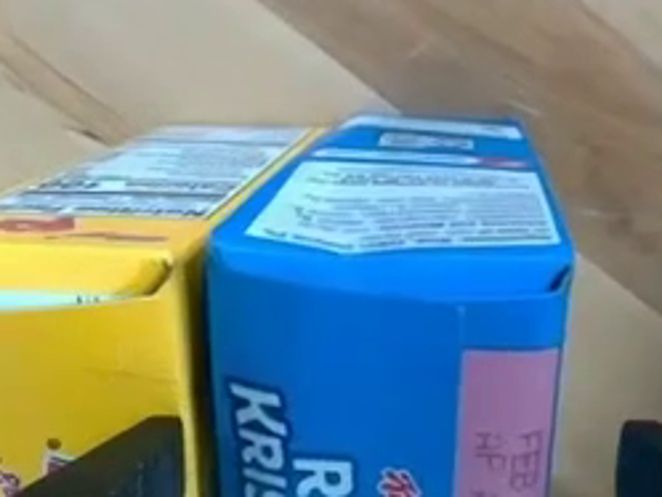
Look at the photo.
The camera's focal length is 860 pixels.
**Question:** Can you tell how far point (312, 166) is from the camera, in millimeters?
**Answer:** About 148 mm

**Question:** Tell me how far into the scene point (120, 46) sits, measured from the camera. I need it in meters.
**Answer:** About 0.221 m

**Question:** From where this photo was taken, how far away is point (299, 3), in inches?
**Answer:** About 8.4 in

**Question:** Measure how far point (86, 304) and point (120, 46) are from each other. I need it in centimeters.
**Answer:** About 13.7 cm

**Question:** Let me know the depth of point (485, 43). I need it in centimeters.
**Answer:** About 20.9 cm

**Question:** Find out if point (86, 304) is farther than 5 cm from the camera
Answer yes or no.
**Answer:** Yes

